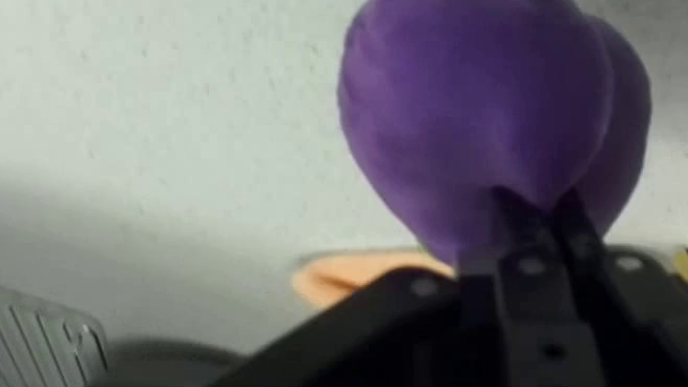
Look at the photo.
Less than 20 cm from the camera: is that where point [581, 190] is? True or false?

True

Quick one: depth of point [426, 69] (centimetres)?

Close to 15.1 cm.

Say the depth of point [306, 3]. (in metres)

That's 0.292 m.

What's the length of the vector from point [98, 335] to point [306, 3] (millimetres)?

Somewhere around 364 mm.

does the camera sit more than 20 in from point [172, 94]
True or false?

False

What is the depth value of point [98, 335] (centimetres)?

That's 56.9 cm.

